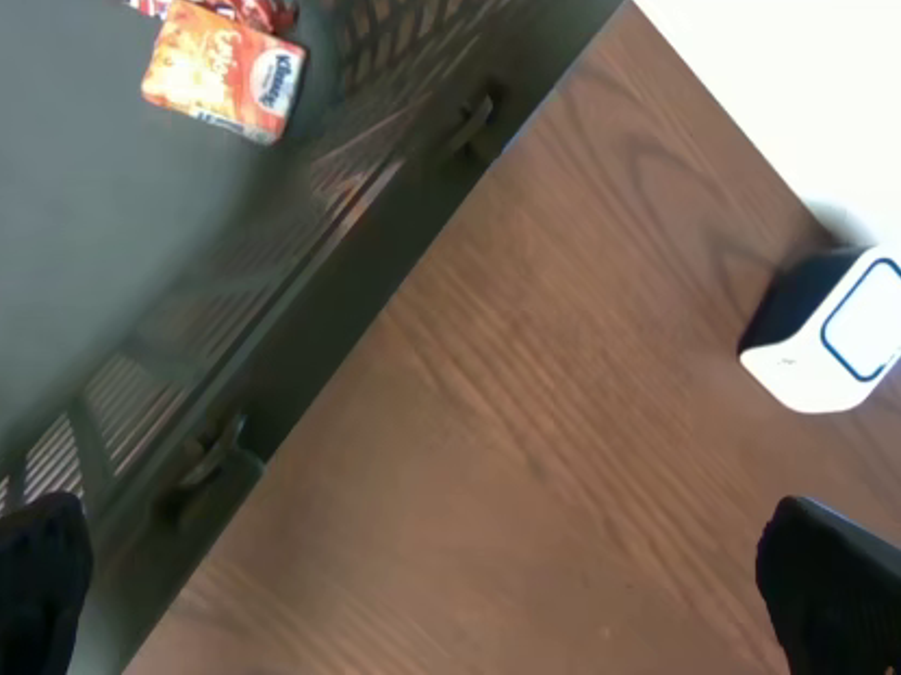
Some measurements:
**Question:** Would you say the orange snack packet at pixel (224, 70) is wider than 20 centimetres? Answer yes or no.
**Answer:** No.

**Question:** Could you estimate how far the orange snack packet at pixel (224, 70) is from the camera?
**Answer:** Approx. 36.4 centimetres.

